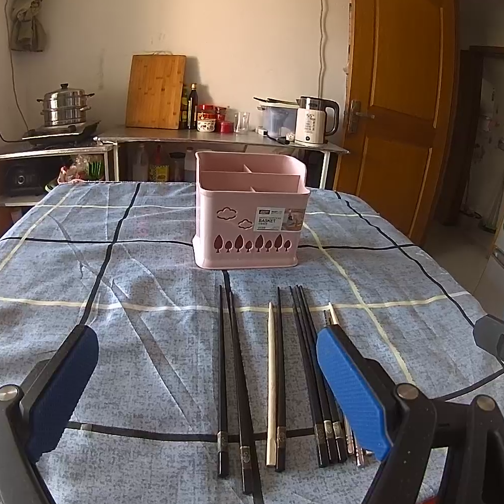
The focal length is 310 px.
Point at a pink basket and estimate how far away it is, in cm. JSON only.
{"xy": [251, 198], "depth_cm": 38.3}
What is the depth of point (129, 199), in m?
0.633
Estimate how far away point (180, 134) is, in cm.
147.0
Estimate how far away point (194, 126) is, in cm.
167.4
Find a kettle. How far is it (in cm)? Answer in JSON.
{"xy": [312, 116], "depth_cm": 130.5}
